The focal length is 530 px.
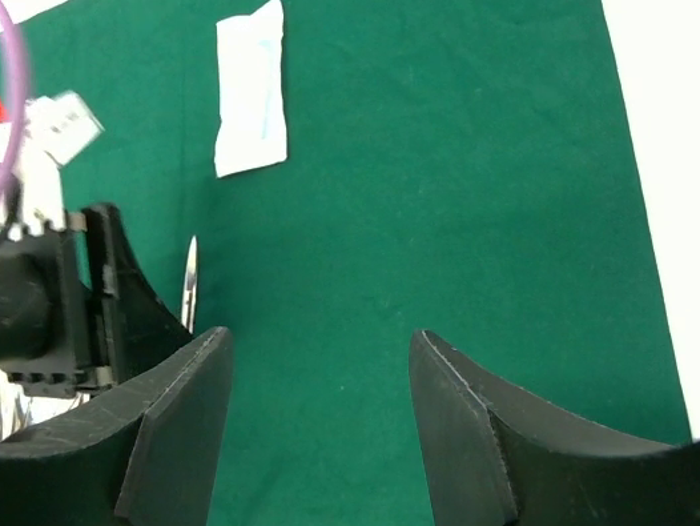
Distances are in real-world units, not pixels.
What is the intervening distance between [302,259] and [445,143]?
11.4cm

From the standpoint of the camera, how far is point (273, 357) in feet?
1.097

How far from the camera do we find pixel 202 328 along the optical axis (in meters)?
0.360

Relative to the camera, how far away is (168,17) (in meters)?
0.431

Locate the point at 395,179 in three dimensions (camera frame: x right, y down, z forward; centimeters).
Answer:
(2.8, -5.1, 32.5)

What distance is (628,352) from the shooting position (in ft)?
0.856

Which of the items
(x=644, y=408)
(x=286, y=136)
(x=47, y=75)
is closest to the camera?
(x=644, y=408)

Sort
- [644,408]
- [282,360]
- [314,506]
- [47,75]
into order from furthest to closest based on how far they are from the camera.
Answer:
[47,75], [282,360], [314,506], [644,408]

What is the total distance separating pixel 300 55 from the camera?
371 mm

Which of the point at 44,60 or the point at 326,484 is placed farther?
the point at 44,60

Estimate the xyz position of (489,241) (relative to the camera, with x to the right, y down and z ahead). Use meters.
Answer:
(0.077, -0.012, 0.296)

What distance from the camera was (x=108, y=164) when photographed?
426mm

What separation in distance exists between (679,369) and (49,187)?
12.53 inches

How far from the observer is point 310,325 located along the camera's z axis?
1.078 ft

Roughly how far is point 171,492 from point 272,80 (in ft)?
1.084

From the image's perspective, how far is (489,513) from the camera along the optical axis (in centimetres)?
7.8

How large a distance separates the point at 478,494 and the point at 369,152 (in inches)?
10.77

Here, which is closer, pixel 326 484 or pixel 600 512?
pixel 600 512

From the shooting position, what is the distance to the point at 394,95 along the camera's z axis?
0.336m

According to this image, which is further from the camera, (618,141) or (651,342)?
(618,141)

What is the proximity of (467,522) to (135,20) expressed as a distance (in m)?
0.485

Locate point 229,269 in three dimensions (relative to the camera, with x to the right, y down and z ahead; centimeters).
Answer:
(-8.4, 0.5, 36.1)

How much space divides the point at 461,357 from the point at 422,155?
0.222m
